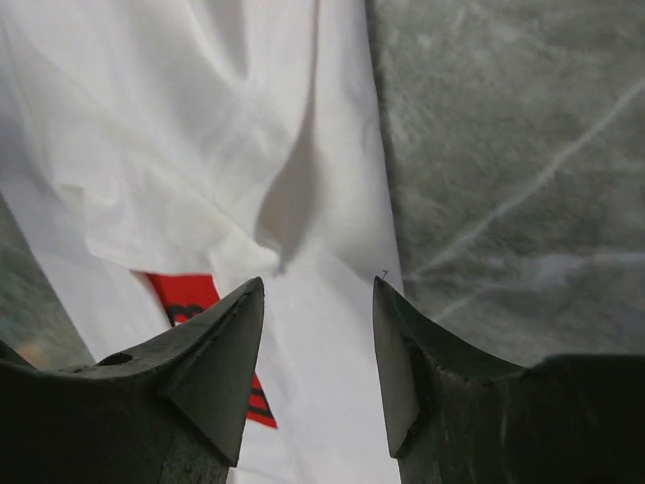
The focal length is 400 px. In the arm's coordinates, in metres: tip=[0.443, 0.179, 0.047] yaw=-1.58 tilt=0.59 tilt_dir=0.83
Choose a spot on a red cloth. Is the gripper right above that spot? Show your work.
Red cloth: at (184, 294)
Going straight down, the gripper lands at: (344, 258)
Gap right in the picture ≈ -0.107 m
Gap up in the picture ≈ -0.056 m
Picture right, in the arm's axes = (cos(yaw), sin(yaw)) = (cos(-1.58), sin(-1.58)) = (-0.009, -1.000)
Picture up, in the arm's axes = (-sin(yaw), cos(yaw)) = (1.000, -0.009)
Move = gap right × picture right + gap up × picture up = -0.107 × (-0.009, -1.000) + (-0.056) × (1.000, -0.009) = (-0.055, 0.108) m
New position = tip + move = (0.443, 0.179) + (-0.055, 0.108) = (0.388, 0.287) m
Distance to move = √((-0.055)² + 0.108²) = 0.121 m
Lined up (within 0.02 m)? 0.121 ≥ 0.02, so no
